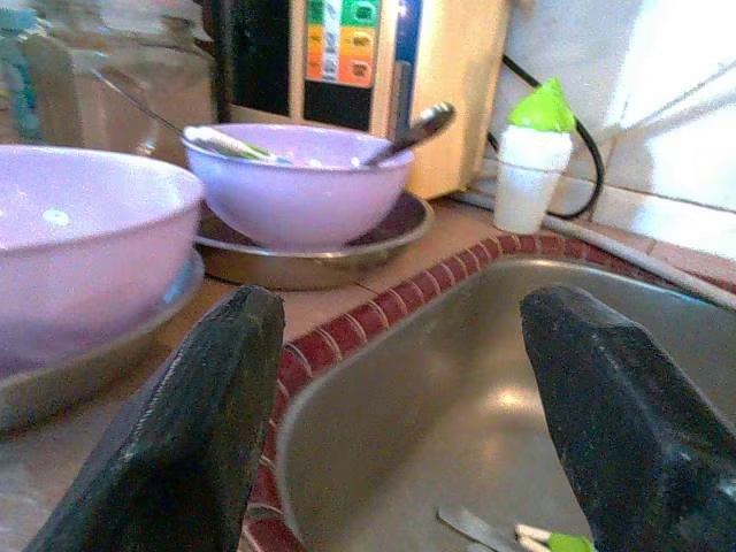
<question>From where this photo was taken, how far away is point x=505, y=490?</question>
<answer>33.4cm.</answer>
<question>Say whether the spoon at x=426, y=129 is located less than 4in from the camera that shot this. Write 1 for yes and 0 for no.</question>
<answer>0</answer>
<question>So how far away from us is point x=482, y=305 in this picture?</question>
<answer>34.4cm.</answer>
